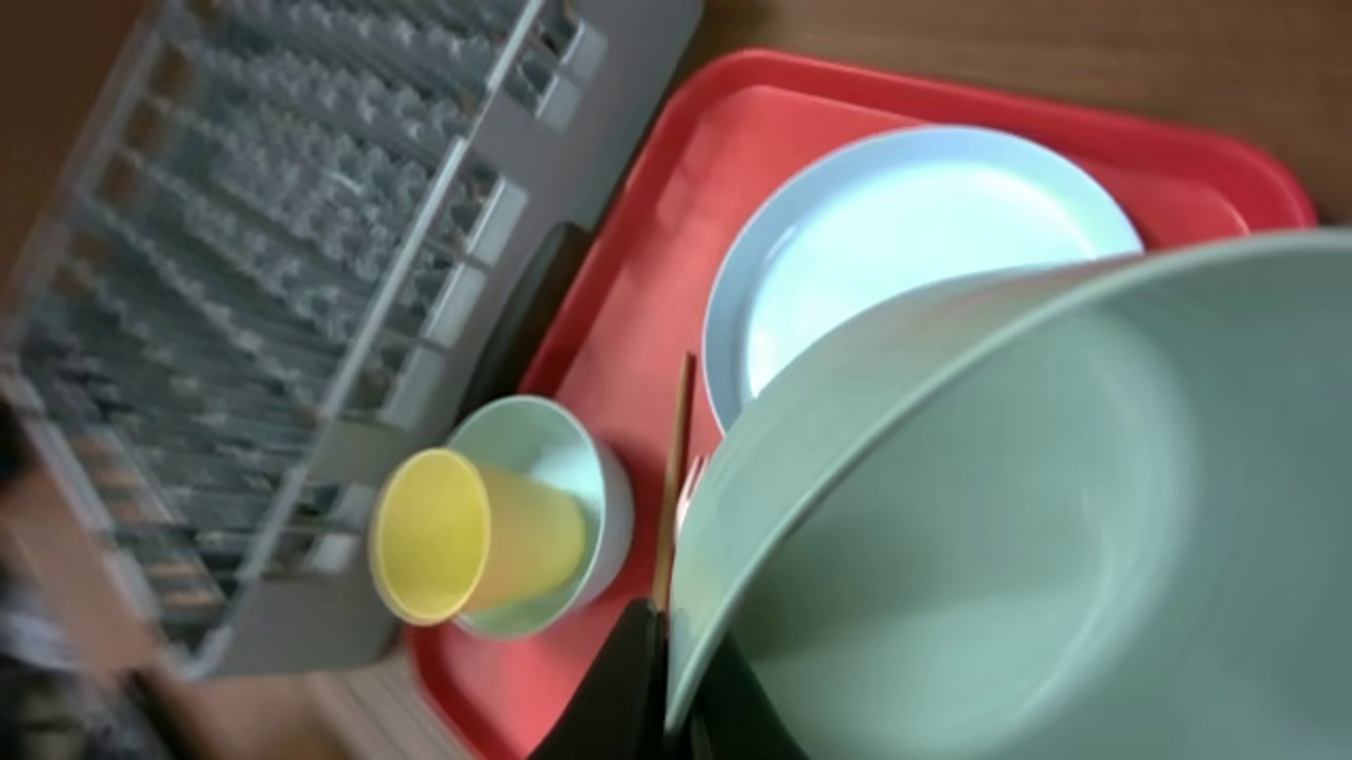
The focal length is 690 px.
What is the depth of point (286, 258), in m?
0.542
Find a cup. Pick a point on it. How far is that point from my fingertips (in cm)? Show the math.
Where the fingertips would meet: at (668, 630), depth ≈ 9.5 cm
Cup: at (491, 558), depth ≈ 29.0 cm
Ahead = object depth - fingertip depth = 29.0 - 9.5 = 19.5 cm
Right of the fingertips ≈ -7.5 cm
Down from the fingertips ≈ 4.1 cm
Total distance = sqrt(ahead^2 + right^2 + down^2) = sqrt(19.5^2 + (-7.5)^2 + 4.1^2) = 21.3 cm
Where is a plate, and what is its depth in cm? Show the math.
Pixel: (932, 203)
Opposite edges: (707, 321), (1072, 164)
Span in the image = sqrt((1072 - 707)^2 + (321 - 164)^2) = 397 px
Real span ≈ 16.8 cm
Distance = focal length * real span / span in the image = 690 * 16.8 / 397 = 29.2 cm
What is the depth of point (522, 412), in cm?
35.6
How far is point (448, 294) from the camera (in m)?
0.368
